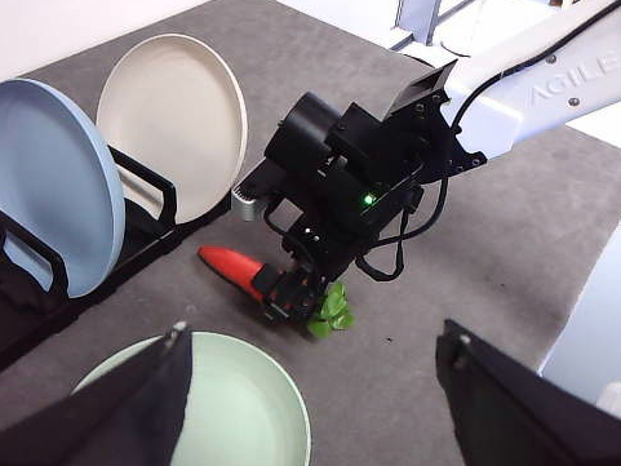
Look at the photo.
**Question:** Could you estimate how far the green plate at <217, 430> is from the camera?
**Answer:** roughly 49.0 centimeters

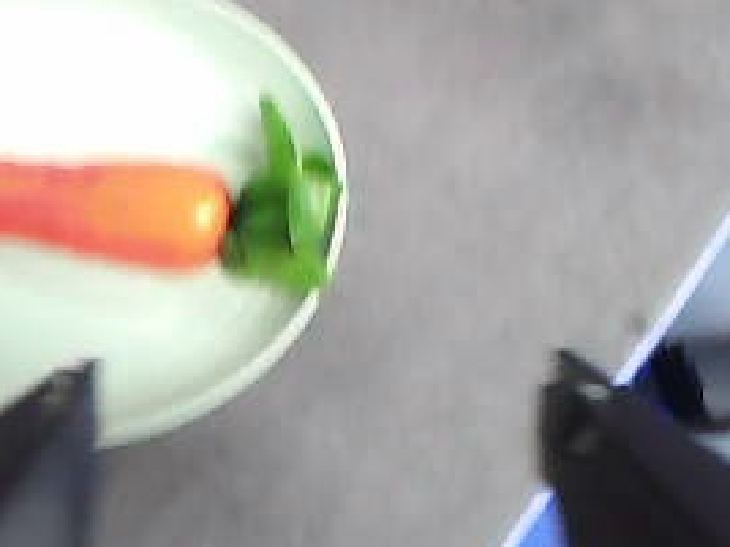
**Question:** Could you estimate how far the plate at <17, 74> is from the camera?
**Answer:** roughly 49.1 centimeters

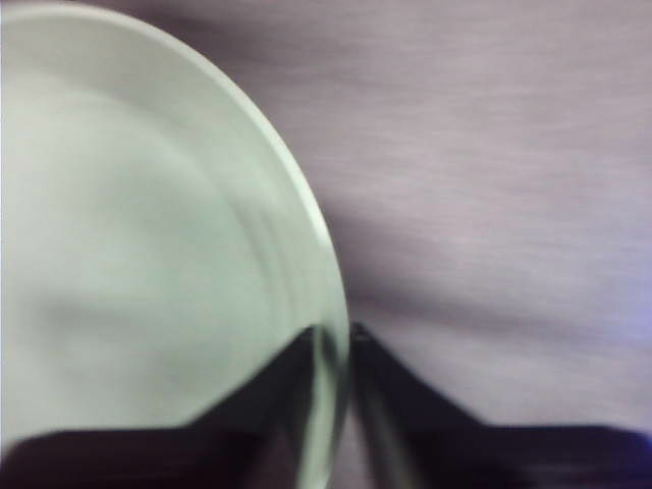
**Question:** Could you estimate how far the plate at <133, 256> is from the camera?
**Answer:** roughly 15.3 centimeters

